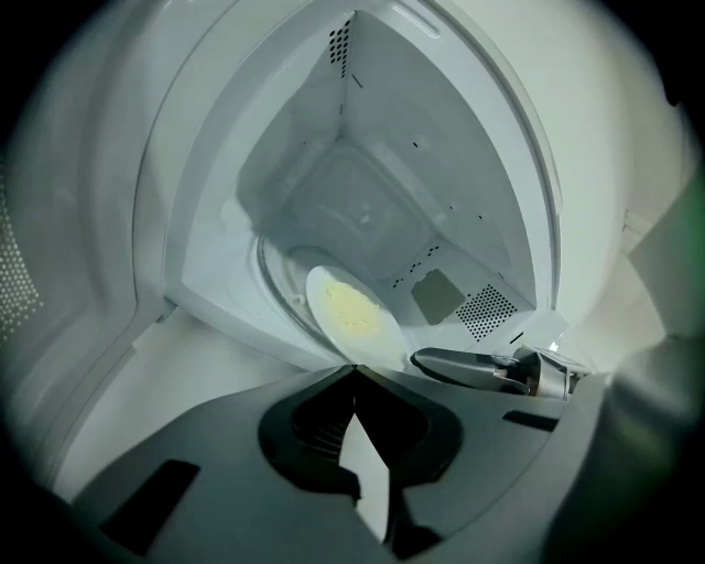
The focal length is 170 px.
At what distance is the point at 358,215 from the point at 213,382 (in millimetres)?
320

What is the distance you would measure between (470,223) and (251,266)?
0.273 metres

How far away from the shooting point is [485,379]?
4.38 inches

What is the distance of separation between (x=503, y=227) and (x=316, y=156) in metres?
0.286

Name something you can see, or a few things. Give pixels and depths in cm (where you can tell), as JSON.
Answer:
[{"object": "open door", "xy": [67, 274]}, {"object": "round turntable", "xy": [277, 274], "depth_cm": 16.2}, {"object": "white plate", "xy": [331, 289]}]

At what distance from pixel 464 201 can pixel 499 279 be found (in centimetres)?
11.7

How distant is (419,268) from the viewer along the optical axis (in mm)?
330

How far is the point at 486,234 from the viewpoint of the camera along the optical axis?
17.5cm

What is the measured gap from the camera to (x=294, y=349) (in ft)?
0.428

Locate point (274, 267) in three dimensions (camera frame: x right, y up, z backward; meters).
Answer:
(-0.082, 0.017, -0.167)

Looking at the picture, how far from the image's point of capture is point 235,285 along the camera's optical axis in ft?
0.398

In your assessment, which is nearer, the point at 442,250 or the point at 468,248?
the point at 468,248

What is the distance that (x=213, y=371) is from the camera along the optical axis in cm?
9.8

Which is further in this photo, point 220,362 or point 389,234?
point 389,234

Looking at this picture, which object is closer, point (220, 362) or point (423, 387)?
point (423, 387)

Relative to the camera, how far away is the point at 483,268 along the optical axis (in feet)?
0.703

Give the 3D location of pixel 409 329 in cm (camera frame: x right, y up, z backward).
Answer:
(9.7, -8.1, -27.0)

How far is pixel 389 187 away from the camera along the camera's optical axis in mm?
285
